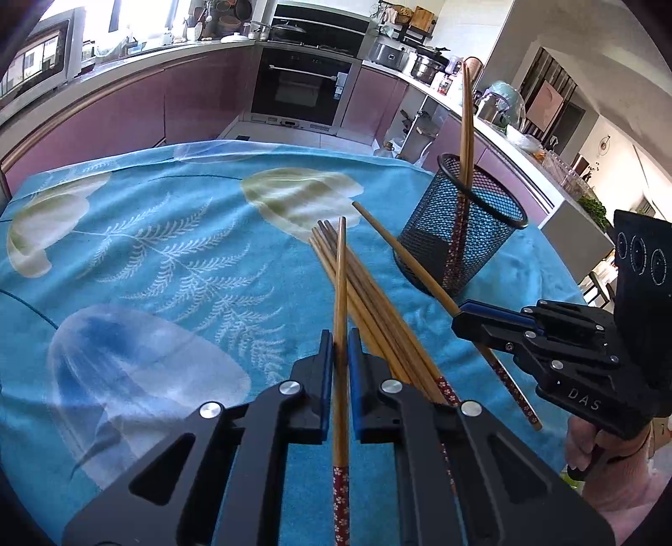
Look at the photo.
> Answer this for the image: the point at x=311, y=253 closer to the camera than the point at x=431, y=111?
yes
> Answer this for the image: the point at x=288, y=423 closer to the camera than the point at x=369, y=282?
yes
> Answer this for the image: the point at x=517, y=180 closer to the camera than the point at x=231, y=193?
no
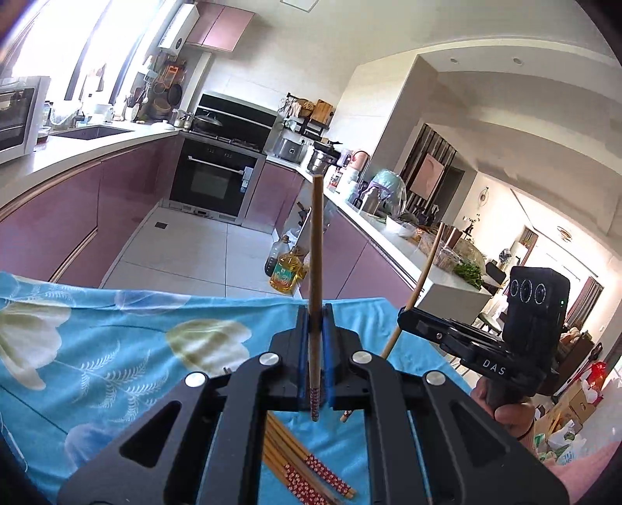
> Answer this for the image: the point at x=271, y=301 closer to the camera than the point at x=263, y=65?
yes
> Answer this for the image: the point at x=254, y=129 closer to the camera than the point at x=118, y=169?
no
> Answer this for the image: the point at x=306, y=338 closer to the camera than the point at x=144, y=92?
yes
